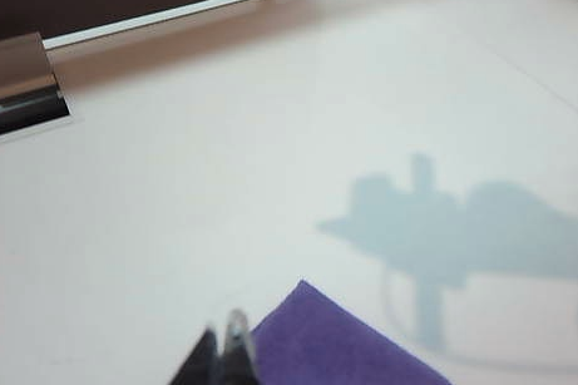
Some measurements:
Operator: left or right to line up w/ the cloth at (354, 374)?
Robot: right
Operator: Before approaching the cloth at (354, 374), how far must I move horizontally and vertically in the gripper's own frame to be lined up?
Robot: 6.2 centimeters to the right and 27.1 centimeters down
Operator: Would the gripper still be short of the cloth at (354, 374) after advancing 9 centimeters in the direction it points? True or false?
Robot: true
